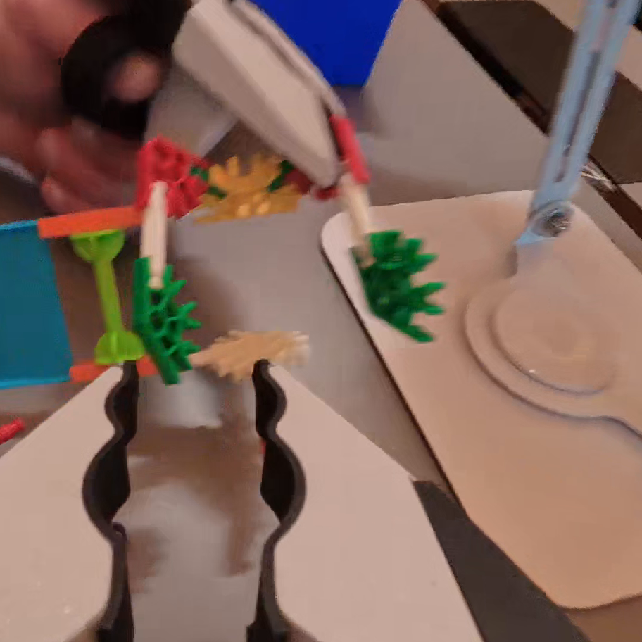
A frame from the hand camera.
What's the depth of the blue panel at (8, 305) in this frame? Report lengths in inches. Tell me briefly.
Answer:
Approximately 7 inches.
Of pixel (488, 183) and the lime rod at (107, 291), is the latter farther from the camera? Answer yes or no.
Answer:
No.
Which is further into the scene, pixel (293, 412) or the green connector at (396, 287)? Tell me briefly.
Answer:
Farther: the green connector at (396, 287)
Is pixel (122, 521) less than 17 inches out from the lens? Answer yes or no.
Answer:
Yes.
